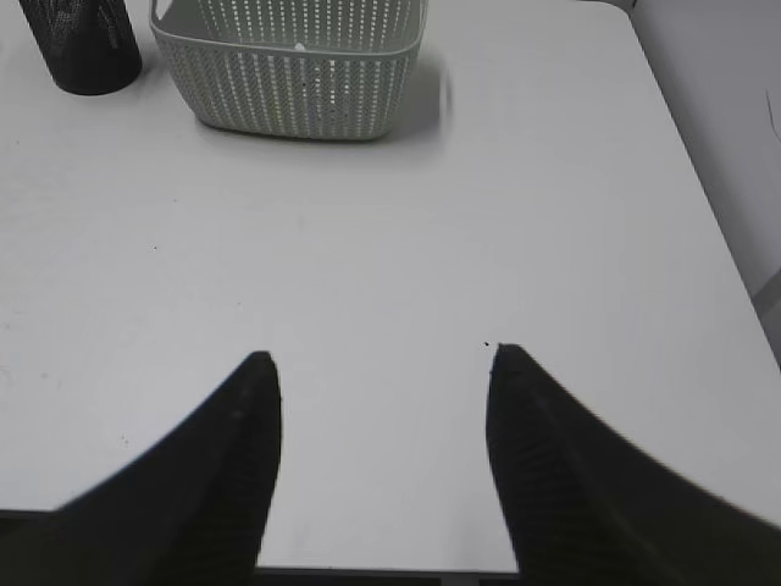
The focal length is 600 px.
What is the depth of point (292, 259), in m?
0.41
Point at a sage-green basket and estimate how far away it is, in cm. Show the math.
Position in the image: (299, 92)
Edges: (171, 70), (411, 70)
Span in the image = 411 - 171 = 240 px
True span ≈ 17.6 cm
Depth = focal length × true span / span in the image = 600 × 17.6 / 240 = 44.0 cm
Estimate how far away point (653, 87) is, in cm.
54.5
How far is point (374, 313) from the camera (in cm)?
38.4
